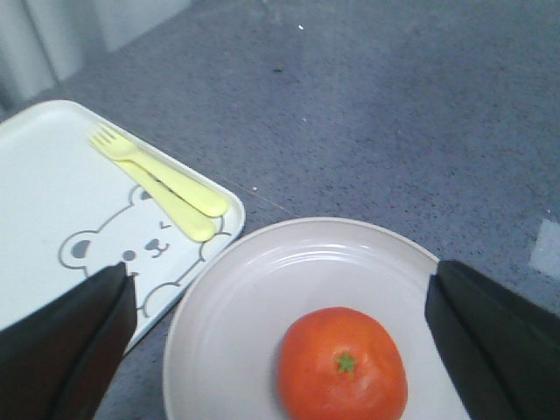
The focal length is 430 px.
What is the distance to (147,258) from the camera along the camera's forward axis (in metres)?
0.32

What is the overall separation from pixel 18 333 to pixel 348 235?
0.25 meters

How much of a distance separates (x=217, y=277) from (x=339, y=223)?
9.5cm

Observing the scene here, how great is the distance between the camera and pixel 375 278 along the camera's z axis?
308mm

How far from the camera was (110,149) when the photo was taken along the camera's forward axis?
0.39m

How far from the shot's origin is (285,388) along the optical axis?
8.90 inches

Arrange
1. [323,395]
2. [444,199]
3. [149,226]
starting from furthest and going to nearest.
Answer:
[444,199] → [149,226] → [323,395]

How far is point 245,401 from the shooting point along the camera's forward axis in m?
0.26

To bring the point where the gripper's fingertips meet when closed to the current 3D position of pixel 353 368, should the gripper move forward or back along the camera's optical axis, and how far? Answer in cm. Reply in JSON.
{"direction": "forward", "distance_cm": 9.8}

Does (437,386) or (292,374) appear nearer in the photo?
(292,374)

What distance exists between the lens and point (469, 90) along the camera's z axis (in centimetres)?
47.4

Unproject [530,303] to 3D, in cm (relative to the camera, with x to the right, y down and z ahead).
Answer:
(5.1, 2.3, 8.8)

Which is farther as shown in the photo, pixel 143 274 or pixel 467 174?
pixel 467 174

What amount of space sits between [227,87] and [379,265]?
26.4 centimetres

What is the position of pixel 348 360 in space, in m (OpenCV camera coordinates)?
(0.034, 0.084, 0.216)

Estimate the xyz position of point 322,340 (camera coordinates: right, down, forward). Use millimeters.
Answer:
(22, 77, 223)

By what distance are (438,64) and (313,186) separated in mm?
253

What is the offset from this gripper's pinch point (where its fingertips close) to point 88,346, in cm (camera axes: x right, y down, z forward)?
(-4.0, 0.0, -2.4)

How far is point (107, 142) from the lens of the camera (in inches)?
15.39

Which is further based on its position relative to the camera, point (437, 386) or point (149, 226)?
point (149, 226)

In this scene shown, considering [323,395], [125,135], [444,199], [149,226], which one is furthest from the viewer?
[125,135]

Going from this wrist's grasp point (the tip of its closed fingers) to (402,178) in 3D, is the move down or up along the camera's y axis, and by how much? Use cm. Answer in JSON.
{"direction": "up", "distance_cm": 4.5}

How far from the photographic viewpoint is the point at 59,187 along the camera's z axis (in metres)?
0.36

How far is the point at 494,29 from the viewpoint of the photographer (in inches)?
22.18

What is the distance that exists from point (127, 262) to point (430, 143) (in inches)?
11.47

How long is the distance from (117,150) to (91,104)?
0.09 metres

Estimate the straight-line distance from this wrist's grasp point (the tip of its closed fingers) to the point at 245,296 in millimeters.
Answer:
185
